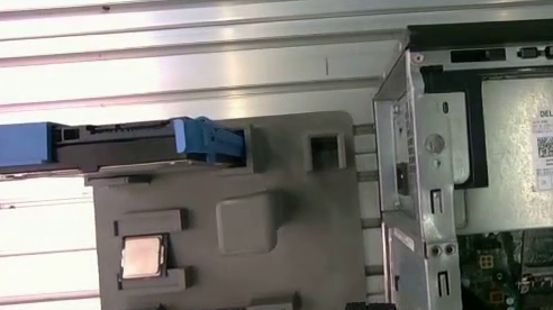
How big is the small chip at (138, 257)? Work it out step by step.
Physical size ≈ 3.4 cm
Endpoints: (122, 258), (164, 256)
Size in pixels = sqrt((164 - 122)^2 + (258 - 256)^2) = 42 px
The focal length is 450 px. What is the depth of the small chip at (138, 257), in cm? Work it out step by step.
Distance from the camera = focal length * physical size / size in pixels = 450 * 3.4 / 42 = 36.4 cm
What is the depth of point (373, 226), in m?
0.377
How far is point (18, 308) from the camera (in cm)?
36.9
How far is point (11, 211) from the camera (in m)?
0.372
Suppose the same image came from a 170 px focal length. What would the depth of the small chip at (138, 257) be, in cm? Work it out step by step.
Distance from the camera = focal length * physical size / size in pixels = 170 * 3.4 / 42 = 13.8 cm
